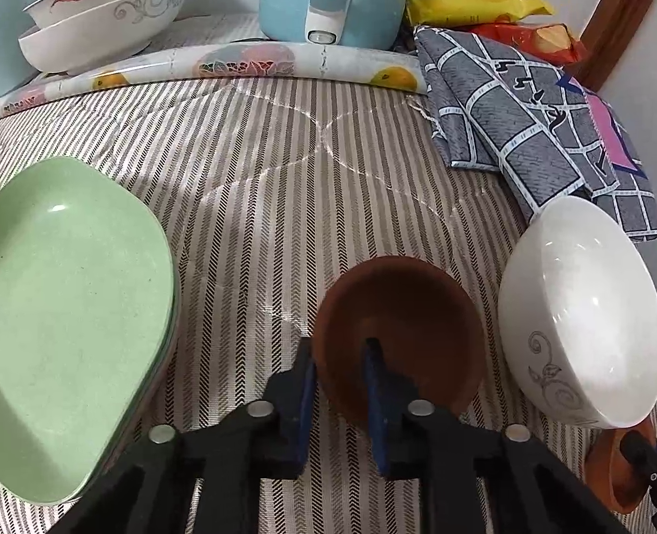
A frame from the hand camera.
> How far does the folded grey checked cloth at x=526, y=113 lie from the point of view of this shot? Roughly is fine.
Around 15 centimeters.
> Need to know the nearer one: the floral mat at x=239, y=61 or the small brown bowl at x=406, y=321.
The small brown bowl.
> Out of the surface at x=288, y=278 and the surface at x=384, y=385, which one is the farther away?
The surface at x=288, y=278 is further away.
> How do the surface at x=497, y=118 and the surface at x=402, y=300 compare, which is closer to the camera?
The surface at x=402, y=300, by the look of it.
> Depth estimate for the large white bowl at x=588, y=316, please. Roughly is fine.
Roughly 14 centimeters.
